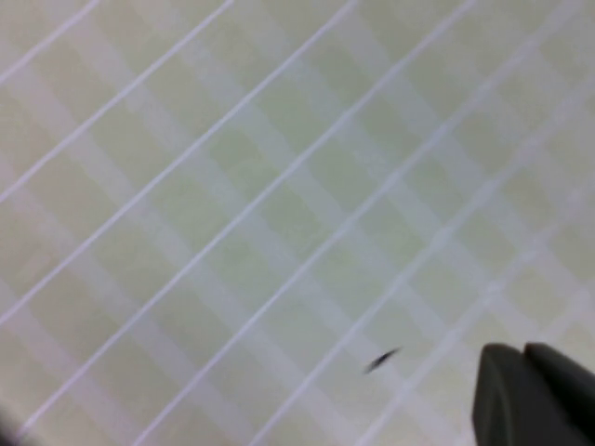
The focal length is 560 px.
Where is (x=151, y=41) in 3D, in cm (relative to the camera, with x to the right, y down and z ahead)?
(-8.7, -11.7, 34.3)

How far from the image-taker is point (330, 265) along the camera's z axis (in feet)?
1.169

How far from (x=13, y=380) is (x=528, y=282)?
324mm

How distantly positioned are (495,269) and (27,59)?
320 millimetres

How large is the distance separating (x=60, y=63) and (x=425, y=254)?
0.252m

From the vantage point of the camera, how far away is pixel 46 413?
0.311 metres

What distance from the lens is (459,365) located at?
14.50 inches

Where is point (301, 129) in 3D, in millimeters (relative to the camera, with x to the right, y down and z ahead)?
(4, -67, 360)

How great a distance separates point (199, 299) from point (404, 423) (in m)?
0.150

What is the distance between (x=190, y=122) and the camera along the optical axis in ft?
1.130

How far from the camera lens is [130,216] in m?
0.332

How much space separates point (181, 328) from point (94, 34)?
0.594ft

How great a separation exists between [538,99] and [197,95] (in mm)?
234

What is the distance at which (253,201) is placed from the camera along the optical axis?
1.146 ft

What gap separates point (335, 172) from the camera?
36.3 cm

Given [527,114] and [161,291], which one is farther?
[527,114]

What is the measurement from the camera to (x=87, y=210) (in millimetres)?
327

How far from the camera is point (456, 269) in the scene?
37.6cm

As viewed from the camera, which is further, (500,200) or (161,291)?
(500,200)

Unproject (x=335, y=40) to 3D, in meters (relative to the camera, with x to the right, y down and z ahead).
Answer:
(0.025, -0.126, 0.366)
